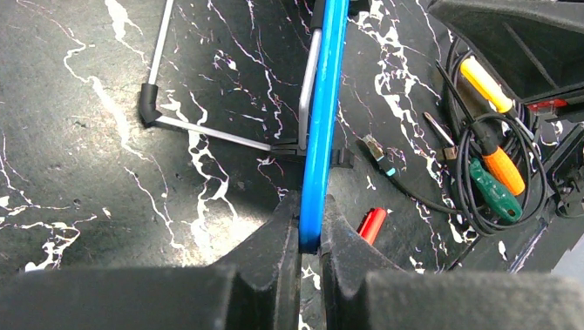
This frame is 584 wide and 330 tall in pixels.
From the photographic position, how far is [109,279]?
42 mm

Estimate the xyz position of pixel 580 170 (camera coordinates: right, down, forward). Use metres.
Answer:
(0.404, 0.008, 0.498)

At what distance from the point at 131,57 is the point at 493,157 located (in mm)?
362

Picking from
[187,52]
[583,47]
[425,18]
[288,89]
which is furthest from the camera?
[425,18]

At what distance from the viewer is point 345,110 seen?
1.125 feet

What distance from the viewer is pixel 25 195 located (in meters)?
0.237

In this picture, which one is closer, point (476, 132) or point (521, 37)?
point (521, 37)

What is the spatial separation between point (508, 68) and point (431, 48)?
207 millimetres

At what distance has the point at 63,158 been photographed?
0.247 meters

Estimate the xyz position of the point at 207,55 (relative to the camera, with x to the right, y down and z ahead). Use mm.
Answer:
(-65, -84, 290)

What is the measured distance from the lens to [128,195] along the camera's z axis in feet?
0.860

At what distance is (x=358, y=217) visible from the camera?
1.130 feet

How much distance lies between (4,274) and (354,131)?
27.1 cm

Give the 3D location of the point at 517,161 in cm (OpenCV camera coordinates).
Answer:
(27.7, -0.4, 44.4)

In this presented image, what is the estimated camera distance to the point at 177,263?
0.898 feet

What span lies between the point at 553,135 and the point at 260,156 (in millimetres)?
431

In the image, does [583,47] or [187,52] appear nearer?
[583,47]

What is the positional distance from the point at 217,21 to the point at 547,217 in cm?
47.7

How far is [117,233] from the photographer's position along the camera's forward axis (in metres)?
0.258

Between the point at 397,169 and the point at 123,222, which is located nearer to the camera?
the point at 123,222

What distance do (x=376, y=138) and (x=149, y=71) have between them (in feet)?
0.674

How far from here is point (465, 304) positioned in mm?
38

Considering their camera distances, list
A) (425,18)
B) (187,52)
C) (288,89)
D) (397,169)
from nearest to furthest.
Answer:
(187,52) → (288,89) → (397,169) → (425,18)
